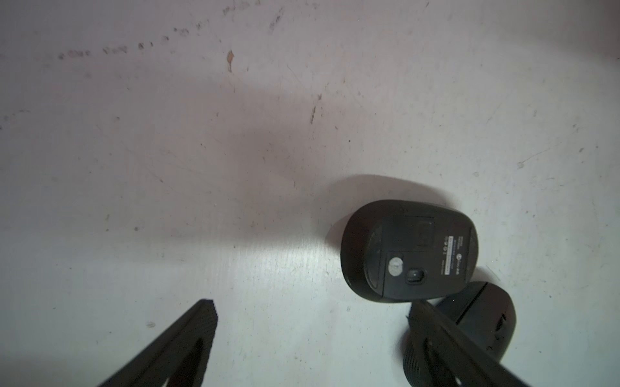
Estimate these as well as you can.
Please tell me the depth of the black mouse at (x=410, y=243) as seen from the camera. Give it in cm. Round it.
13 centimetres.
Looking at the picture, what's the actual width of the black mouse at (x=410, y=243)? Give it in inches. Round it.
Best guess: 2 inches.
